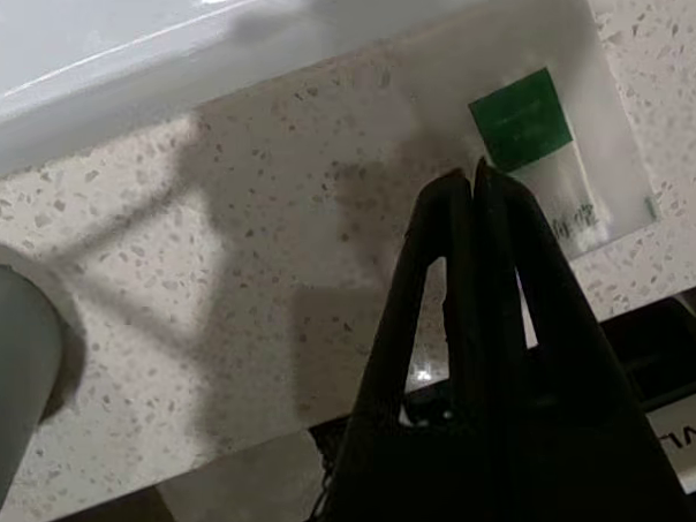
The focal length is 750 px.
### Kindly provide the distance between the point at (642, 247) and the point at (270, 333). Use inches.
5.6

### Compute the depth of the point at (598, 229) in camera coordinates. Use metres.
0.267

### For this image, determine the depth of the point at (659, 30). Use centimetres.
24.3

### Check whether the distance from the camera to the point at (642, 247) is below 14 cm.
No

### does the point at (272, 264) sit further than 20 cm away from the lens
Yes

